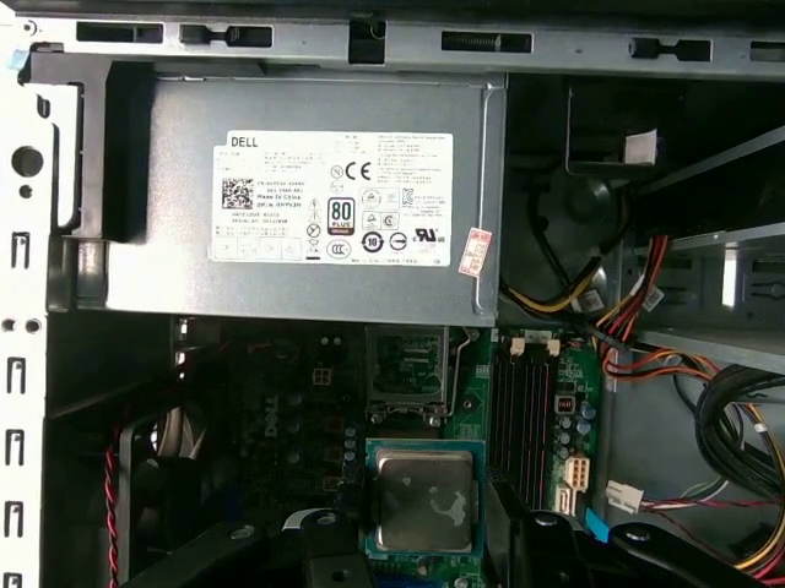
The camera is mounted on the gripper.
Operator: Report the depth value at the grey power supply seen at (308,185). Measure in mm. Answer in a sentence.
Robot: The grey power supply seen at (308,185) has a depth from the camera of 156 mm.
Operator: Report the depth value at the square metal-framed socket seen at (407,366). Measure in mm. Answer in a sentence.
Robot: The square metal-framed socket seen at (407,366) has a depth from the camera of 297 mm.
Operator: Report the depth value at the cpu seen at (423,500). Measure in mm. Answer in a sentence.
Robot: The cpu seen at (423,500) has a depth from the camera of 152 mm.
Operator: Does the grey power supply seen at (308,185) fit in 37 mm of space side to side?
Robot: Nope.
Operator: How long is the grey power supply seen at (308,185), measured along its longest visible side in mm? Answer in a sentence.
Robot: Based on the photo, the length of the grey power supply seen at (308,185) is estimated at 115 mm.
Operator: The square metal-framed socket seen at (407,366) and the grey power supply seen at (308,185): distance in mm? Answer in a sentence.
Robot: distance from the square metal-framed socket seen at (407,366) to the grey power supply seen at (308,185) is roughly 165 mm
